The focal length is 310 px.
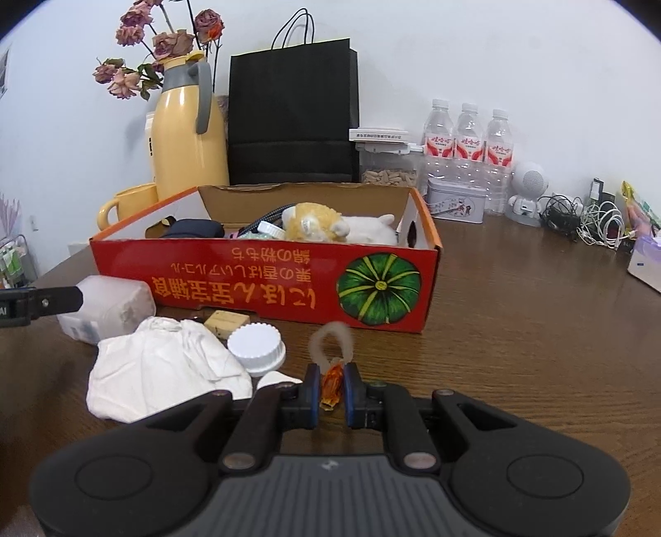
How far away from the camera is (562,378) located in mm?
178

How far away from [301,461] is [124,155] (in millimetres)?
1028

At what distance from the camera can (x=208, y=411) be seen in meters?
0.074

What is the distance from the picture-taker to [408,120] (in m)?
0.551

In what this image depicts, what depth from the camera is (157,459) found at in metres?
0.049

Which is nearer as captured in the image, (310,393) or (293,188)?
(310,393)

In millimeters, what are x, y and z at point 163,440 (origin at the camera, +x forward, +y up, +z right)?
(56, -32, -37)

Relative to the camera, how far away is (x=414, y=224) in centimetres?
30.5

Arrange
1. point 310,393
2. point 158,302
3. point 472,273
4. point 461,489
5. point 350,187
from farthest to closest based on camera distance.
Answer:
point 350,187 > point 472,273 > point 158,302 > point 310,393 > point 461,489

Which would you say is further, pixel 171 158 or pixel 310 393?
pixel 171 158

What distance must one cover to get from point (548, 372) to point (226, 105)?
678mm

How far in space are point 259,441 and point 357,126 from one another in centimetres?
60.7

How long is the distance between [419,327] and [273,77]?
0.532 meters

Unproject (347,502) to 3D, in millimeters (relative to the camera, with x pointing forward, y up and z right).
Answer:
(44, -35, 3)

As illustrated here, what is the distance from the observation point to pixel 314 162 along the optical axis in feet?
1.741

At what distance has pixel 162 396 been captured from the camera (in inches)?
6.14

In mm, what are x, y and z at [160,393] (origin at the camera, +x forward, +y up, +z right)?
(157, -57, -102)

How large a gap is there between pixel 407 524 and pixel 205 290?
237 millimetres

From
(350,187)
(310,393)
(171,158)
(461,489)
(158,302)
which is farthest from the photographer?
(171,158)

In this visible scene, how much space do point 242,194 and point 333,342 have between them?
11.97 inches

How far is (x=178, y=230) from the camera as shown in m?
0.314

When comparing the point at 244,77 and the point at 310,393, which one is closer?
the point at 310,393

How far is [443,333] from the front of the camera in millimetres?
232
